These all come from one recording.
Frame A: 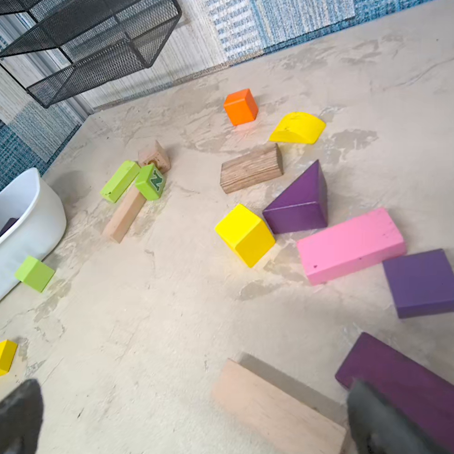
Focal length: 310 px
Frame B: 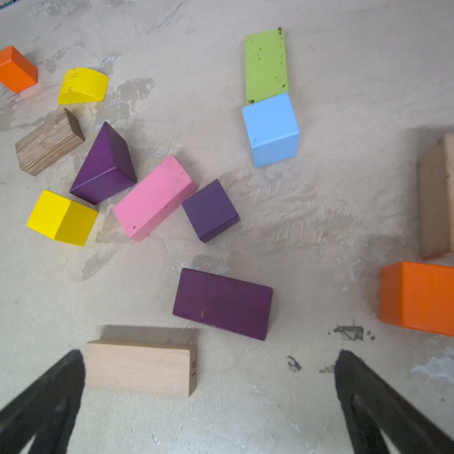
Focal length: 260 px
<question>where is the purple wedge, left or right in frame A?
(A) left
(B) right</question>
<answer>B</answer>
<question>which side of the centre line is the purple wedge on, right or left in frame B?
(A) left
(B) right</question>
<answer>A</answer>
